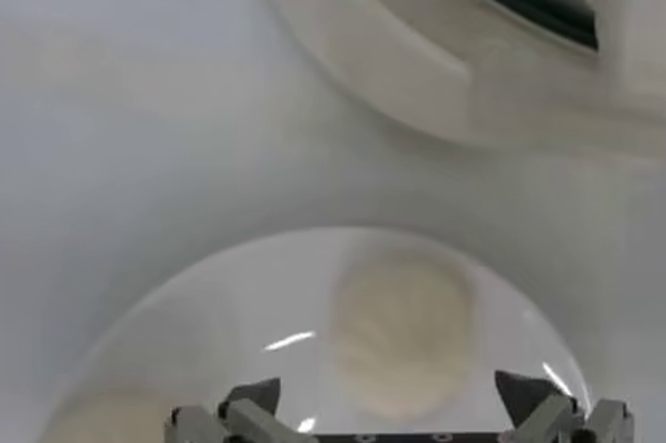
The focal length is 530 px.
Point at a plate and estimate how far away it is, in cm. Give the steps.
Location: (225, 329)
Endpoints: (108, 330), (556, 330)
Size in the image = 556 − 108 = 448 px
Physical size ≈ 23.7 cm
Distance = focal length × physical size ÷ size in the image = 530 × 23.7 ÷ 448 = 28.0 cm
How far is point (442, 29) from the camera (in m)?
0.194
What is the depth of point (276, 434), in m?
0.156
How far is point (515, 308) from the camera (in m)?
0.298
